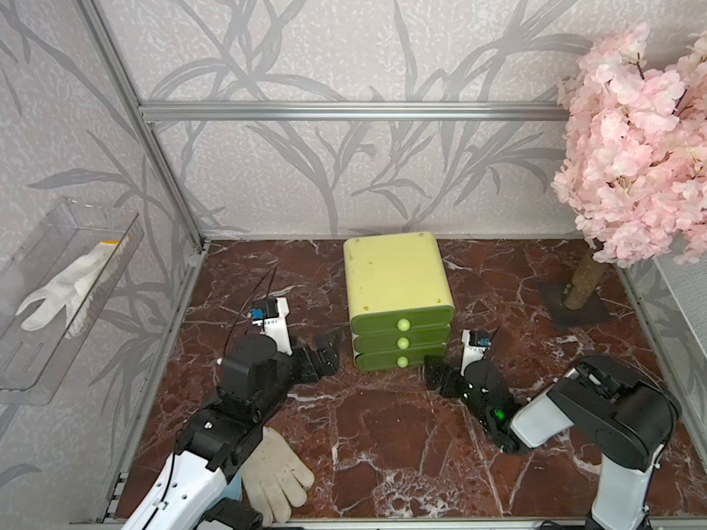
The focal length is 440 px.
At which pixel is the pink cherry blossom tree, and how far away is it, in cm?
(670, 151), 68.0 cm
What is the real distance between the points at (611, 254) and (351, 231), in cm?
68.8
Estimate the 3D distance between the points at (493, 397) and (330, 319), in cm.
46.4
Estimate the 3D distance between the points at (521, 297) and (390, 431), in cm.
47.1
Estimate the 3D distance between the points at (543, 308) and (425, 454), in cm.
46.8
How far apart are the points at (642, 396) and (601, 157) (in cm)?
33.3
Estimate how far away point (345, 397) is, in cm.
93.4
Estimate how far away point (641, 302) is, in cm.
115.4
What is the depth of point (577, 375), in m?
0.587
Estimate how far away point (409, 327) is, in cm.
82.7
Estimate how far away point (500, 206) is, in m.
1.206
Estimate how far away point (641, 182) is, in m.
0.670
